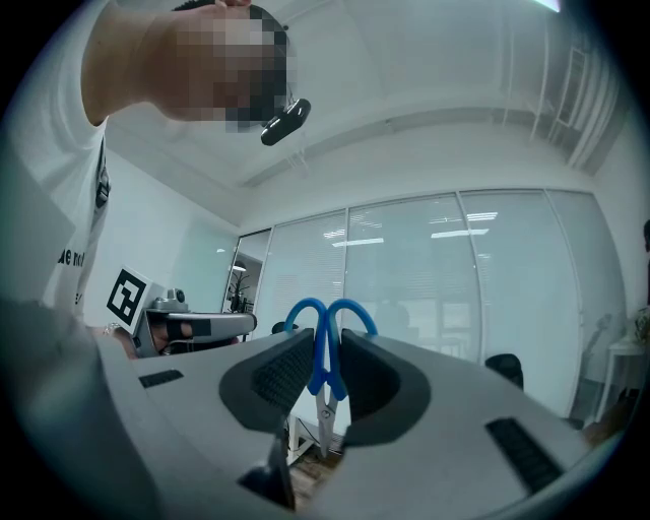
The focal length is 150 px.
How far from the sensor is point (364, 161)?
64.57 inches

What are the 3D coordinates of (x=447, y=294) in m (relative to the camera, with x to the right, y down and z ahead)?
(0.857, 0.254, 0.912)

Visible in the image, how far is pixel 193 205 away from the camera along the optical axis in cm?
179.0

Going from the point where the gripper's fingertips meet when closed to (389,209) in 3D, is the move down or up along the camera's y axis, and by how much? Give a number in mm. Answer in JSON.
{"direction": "up", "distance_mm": 501}

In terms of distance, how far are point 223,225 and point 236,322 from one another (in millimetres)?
2603

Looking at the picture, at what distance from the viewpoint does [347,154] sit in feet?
5.925

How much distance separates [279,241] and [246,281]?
0.936 m

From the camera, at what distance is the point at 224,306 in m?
2.104

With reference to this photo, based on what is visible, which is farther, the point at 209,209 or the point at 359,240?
the point at 209,209

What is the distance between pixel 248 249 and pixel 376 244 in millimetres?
1896

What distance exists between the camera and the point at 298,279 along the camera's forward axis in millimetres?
1528

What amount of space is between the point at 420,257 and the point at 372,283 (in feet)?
1.430

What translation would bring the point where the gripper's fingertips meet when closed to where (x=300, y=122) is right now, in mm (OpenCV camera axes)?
(-36, -274, 94)

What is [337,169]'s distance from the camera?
1799mm

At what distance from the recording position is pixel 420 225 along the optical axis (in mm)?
1148

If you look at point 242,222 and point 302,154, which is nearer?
point 302,154

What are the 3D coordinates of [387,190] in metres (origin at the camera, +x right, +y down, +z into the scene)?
(0.599, -0.666, 1.382)

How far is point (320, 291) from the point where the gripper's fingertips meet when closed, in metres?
1.293

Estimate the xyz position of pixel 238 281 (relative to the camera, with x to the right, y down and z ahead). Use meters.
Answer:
(-1.437, 0.385, 2.296)

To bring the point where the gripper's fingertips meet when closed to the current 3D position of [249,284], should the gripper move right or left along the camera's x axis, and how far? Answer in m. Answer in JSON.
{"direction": "left", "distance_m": 1.147}

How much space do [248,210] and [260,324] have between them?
1961 millimetres

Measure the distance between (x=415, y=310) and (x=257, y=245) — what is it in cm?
209.1

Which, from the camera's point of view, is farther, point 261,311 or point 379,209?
point 261,311

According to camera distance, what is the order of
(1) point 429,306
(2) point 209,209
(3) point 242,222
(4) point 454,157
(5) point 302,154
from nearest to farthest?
(1) point 429,306
(4) point 454,157
(5) point 302,154
(2) point 209,209
(3) point 242,222

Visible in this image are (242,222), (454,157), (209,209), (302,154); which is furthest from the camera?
(242,222)

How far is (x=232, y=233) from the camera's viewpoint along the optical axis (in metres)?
2.295

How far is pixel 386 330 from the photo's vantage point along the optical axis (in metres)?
1.035
